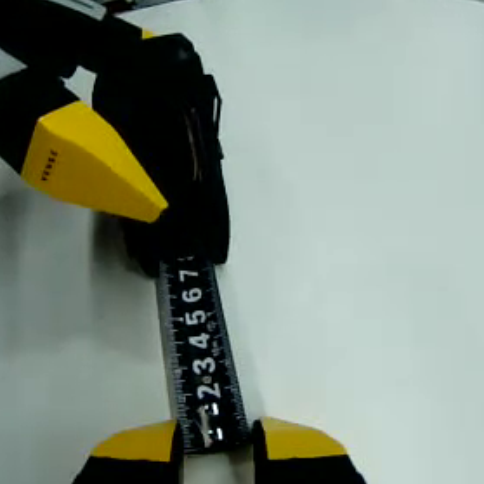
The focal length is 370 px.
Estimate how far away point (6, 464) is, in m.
0.121
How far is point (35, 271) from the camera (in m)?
0.178
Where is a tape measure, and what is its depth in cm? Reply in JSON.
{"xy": [212, 418], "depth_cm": 11.4}
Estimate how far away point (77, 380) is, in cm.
14.2
